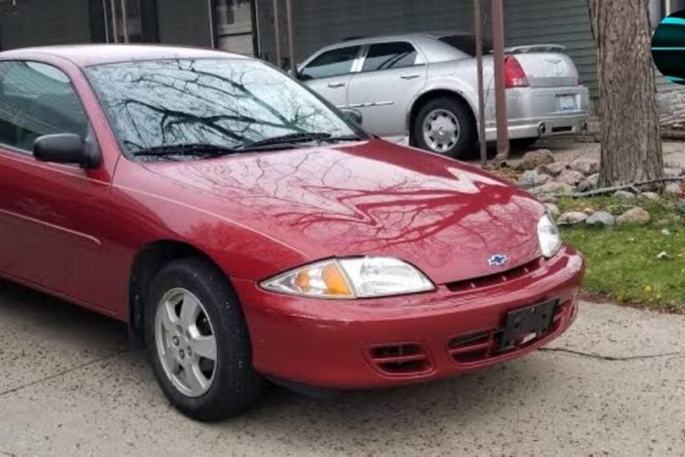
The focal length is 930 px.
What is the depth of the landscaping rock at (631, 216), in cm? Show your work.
Edges: (616, 217), (650, 217)
Physical span ≈ 23.9 cm
Span in pixels = 650 - 616 = 34 px
Distance from the camera = focal length * physical span / span in pixels = 930 * 23.9 / 34 = 653.7 cm
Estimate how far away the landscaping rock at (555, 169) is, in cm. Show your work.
Edges: (539, 171), (566, 164)
Physical span ≈ 26.4 cm
Span in pixels = sqrt((566 - 539)^2 + (171 - 164)^2) = 28 px
Distance from the camera = focal length * physical span / span in pixels = 930 * 26.4 / 28 = 876.9 cm
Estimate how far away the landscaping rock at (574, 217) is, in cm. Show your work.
Edges: (558, 218), (587, 218)
Physical span ≈ 20.8 cm
Span in pixels = 587 - 558 = 29 px
Distance from the camera = focal length * physical span / span in pixels = 930 * 20.8 / 29 = 667.0 cm
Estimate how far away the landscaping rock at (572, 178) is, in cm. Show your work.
Edges: (558, 174), (583, 180)
Physical span ≈ 21.6 cm
Span in pixels = sqrt((583 - 558)^2 + (180 - 174)^2) = 26 px
Distance from the camera = focal length * physical span / span in pixels = 930 * 21.6 / 26 = 772.6 cm
